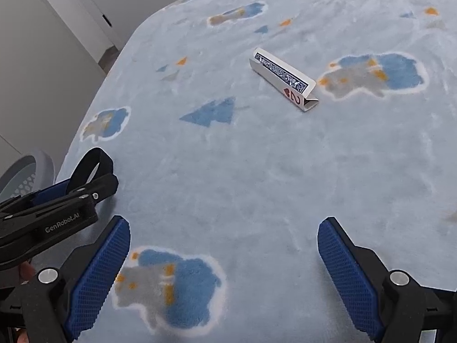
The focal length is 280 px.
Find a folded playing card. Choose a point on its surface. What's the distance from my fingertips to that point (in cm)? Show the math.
Where the fingertips would meet: pixel (226, 223), depth ≈ 12.9 cm
Folded playing card: pixel (283, 80), depth ≈ 21.4 cm
Ahead = object depth − fingertip depth = 21.4 − 12.9 = 8.5 cm
Right of the fingertips ≈ 4.5 cm
Down from the fingertips ≈ -8.8 cm
Straight-line distance = √(ahead² + right² + down²) = √(8.5² + 4.5² + (-8.8)²) = 13.0 cm
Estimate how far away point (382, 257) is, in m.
0.117
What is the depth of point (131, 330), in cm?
14.6
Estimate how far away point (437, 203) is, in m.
0.118
